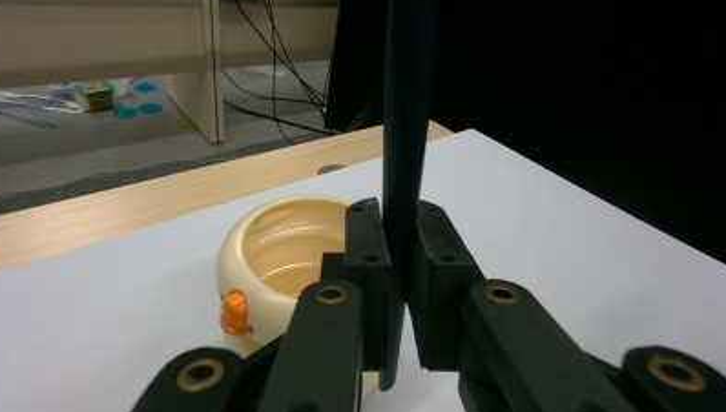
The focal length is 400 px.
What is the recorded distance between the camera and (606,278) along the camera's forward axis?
1.228ft

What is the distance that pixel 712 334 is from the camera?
336 mm

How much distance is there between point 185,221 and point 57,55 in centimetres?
127.3

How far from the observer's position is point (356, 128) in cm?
150.6

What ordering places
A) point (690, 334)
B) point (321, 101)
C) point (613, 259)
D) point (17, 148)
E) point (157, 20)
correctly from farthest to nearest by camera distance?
1. point (321, 101)
2. point (17, 148)
3. point (157, 20)
4. point (613, 259)
5. point (690, 334)

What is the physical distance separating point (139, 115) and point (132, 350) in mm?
1856

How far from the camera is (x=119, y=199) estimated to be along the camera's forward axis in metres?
0.388

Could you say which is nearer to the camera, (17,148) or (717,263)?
(717,263)

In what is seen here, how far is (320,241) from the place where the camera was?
0.835 feet

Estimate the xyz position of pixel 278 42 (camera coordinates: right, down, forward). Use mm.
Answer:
(-339, -653, 1573)

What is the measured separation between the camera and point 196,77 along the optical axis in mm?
1601

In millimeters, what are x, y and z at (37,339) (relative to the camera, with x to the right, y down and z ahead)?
(-203, 84, 243)

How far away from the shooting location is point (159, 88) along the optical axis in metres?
2.035

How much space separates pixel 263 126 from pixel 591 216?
164.2 cm

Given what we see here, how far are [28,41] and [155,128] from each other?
1.982 feet

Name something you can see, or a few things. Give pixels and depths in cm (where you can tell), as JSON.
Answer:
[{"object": "dark slender stick", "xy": [409, 123]}, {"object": "small orange knob", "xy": [232, 312], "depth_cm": 17.8}, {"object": "cream ribbed cup", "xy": [278, 247], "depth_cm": 24.3}]

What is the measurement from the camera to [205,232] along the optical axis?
341mm

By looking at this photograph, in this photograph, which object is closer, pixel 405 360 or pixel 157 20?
pixel 405 360
